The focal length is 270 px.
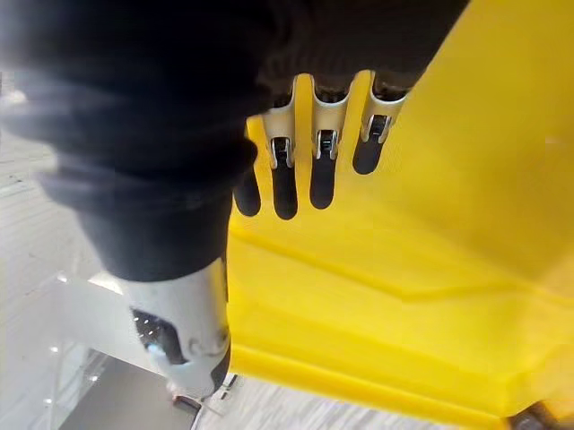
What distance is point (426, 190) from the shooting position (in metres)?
0.172

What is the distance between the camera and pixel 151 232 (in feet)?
0.173

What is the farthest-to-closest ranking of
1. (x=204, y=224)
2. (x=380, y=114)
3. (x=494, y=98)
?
1. (x=494, y=98)
2. (x=380, y=114)
3. (x=204, y=224)

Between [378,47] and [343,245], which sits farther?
[343,245]

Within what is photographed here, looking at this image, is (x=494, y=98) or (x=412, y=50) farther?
(x=494, y=98)

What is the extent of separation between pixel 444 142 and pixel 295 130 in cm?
8.9

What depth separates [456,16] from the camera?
61 mm

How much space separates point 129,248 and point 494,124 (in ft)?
0.621

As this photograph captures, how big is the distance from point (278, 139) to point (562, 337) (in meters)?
0.291

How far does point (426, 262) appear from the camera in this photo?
0.659ft

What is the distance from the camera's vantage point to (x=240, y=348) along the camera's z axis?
0.211m

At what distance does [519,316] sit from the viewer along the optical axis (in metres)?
0.221

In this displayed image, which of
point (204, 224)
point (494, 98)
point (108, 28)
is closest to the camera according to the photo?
point (108, 28)

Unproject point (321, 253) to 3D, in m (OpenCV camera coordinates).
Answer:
(0.031, 0.020, 0.200)

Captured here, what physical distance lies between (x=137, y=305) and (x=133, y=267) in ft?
0.039

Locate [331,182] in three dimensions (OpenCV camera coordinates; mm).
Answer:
(29, -24, 150)

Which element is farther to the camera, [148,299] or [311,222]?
[311,222]

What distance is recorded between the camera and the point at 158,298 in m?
0.062

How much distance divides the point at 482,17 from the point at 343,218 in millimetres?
123

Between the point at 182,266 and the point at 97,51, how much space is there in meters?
0.041

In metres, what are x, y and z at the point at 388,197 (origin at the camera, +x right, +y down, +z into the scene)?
(0.071, -0.018, 0.176)

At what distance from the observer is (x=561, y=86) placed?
14.1 centimetres

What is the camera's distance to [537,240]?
0.187m
